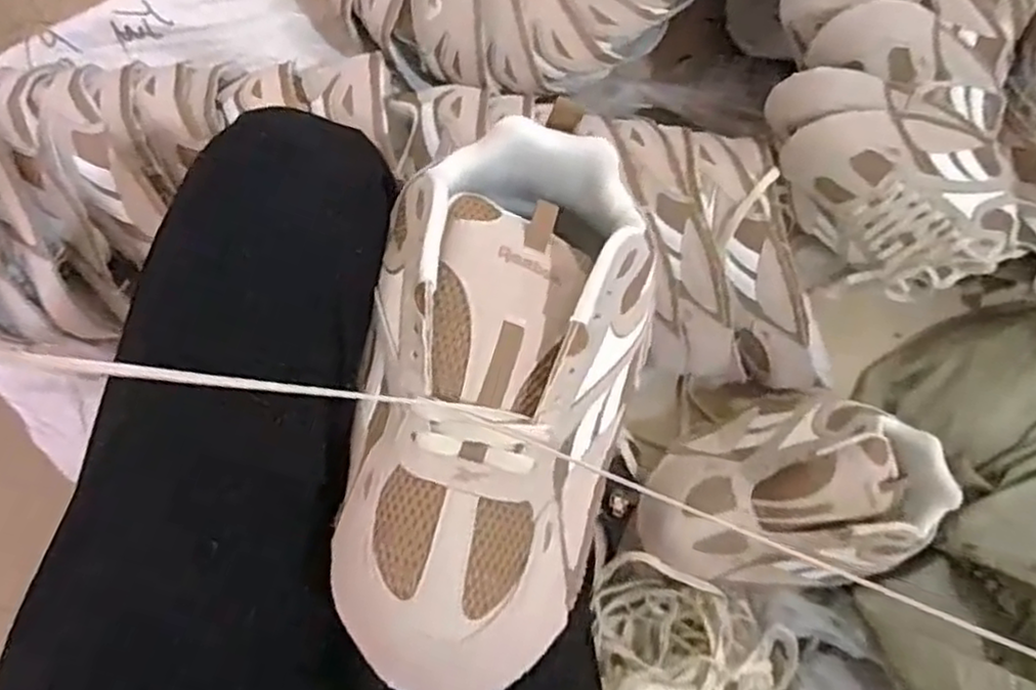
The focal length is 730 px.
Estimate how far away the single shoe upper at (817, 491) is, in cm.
60.2
